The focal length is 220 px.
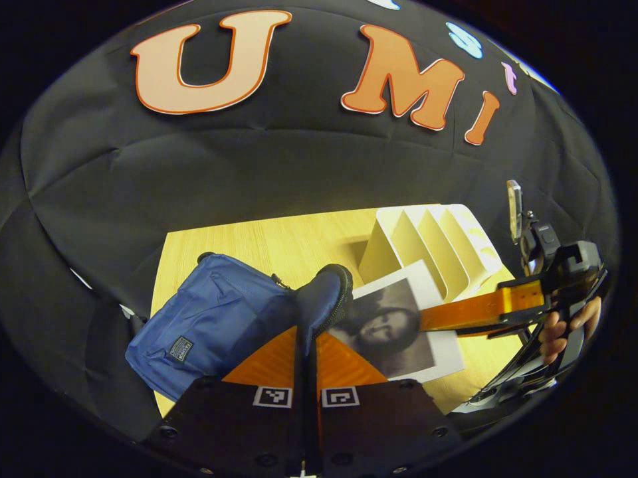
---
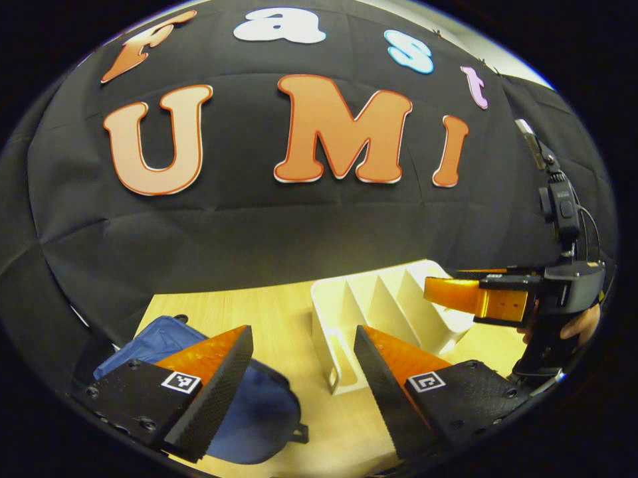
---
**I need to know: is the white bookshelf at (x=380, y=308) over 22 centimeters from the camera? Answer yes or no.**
yes

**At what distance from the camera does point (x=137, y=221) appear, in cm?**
42.8 centimeters

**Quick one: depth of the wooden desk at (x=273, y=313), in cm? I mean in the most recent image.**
56.1 centimeters

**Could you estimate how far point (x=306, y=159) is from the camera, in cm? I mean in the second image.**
45.2 centimeters

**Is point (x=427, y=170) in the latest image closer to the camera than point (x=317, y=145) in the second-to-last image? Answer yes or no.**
no

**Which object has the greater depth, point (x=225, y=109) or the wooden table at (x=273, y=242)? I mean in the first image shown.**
the wooden table at (x=273, y=242)

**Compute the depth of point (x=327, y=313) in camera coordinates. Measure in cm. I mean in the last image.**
47.9 centimeters

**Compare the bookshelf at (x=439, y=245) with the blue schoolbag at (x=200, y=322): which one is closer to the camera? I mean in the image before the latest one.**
the blue schoolbag

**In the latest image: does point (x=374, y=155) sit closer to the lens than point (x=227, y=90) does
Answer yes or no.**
no

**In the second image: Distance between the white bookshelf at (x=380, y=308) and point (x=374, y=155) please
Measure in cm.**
42.3 centimeters

